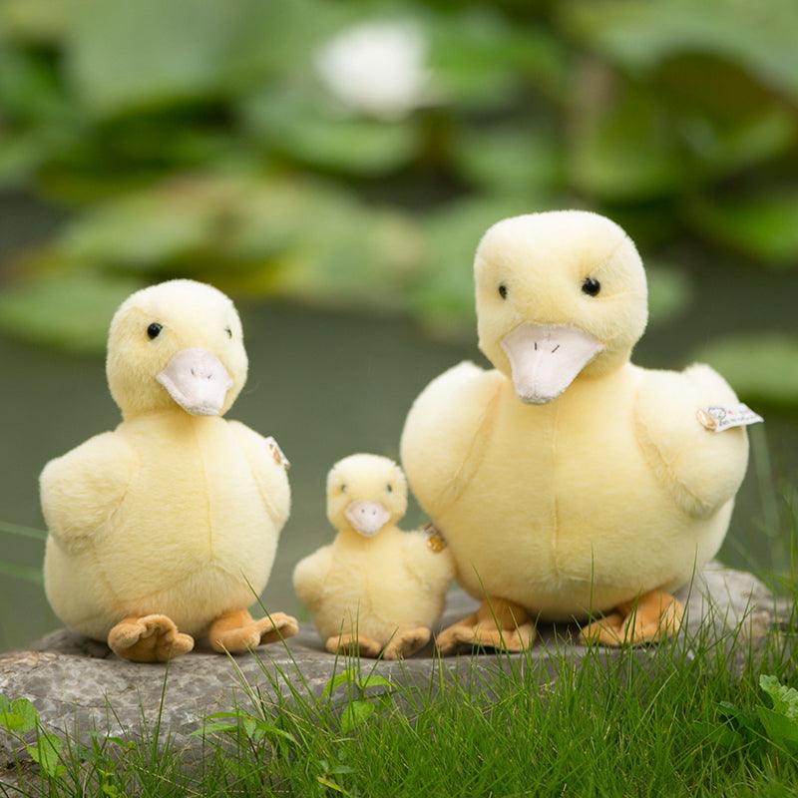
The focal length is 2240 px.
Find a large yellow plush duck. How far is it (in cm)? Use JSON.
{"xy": [569, 444], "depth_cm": 147.5}
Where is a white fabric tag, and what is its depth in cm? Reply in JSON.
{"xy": [727, 417], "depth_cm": 148.3}
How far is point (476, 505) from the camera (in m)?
1.50
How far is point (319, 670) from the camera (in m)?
1.45
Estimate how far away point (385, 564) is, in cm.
151.9
